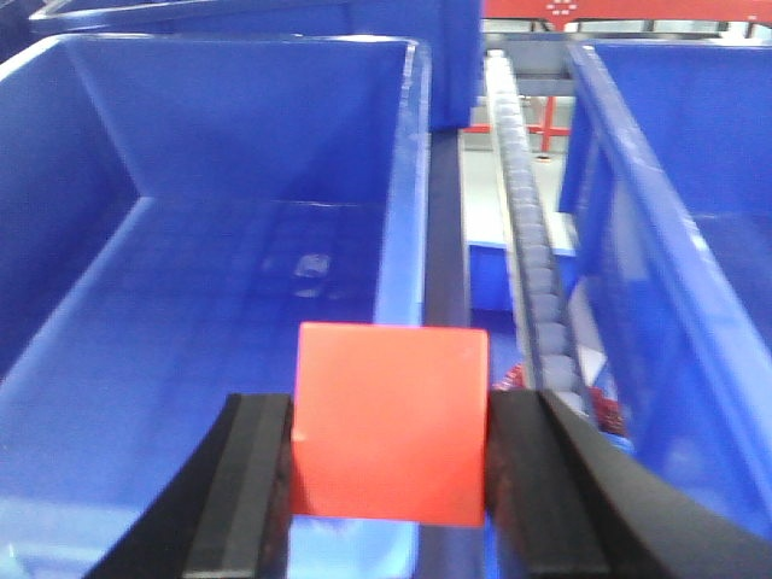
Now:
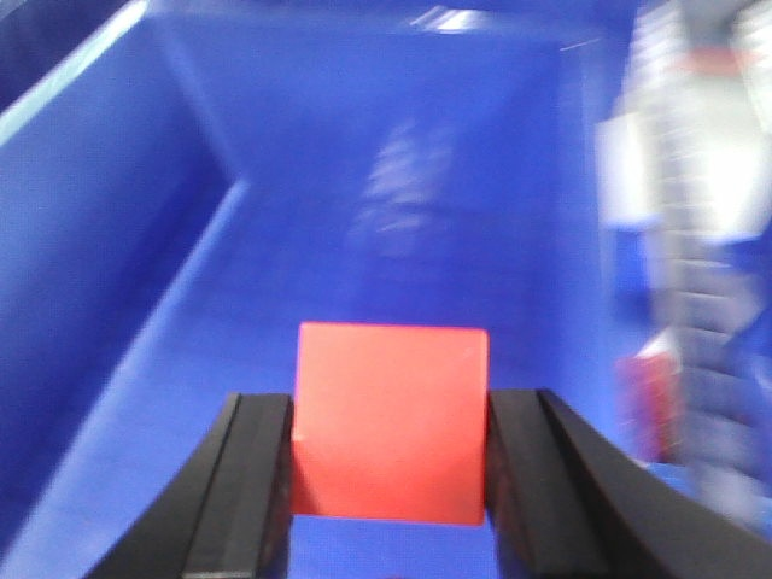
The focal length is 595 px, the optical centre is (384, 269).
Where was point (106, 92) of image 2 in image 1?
[22, 98]
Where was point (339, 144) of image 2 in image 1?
[231, 147]
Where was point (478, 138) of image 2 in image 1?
[345, 130]
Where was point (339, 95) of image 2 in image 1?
[227, 103]
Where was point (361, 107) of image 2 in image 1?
[246, 112]
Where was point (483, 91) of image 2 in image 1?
[343, 88]
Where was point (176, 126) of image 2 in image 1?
[85, 138]
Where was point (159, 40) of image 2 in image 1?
[68, 65]
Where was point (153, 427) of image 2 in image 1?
[70, 375]
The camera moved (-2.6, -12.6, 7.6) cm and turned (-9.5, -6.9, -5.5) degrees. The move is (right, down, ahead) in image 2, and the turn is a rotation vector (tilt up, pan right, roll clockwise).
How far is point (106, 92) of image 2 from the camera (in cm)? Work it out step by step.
Match in image 1: (22, 98)
Lens distortion: small
With the camera's turn undone = (22, 98) rotated by (9.5, 6.9, 5.5) degrees = (116, -32)
Shift in y = -32 - 92 = -124 px
Pixels from centre = -32 - 269 = -301 px
Depth = (focal length * move down - pixels from centre * move ahead) / shift = (595 * (-12.6) - (-301) * 7.6) / (-124) = (-7497 - (-2287.6)) / (-124) = -5209.4 / (-124) = 42.0 cm
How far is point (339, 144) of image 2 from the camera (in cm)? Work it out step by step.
Match in image 1: (231, 147)
Lens distortion: small
With the camera's turn undone = (231, 147) rotated by (9.5, 6.9, 5.5) degrees = (317, 32)
Shift in y = 32 - 144 = -112 px
Pixels from centre = 32 - 269 = -237 px
Depth = (focal length * move down - pixels from centre * move ahead) / shift = (595 * (-12.6) - (-237) * 7.6) / (-112) = (-7497 - (-1801.2)) / (-112) = -5695.8 / (-112) = 50.9 cm
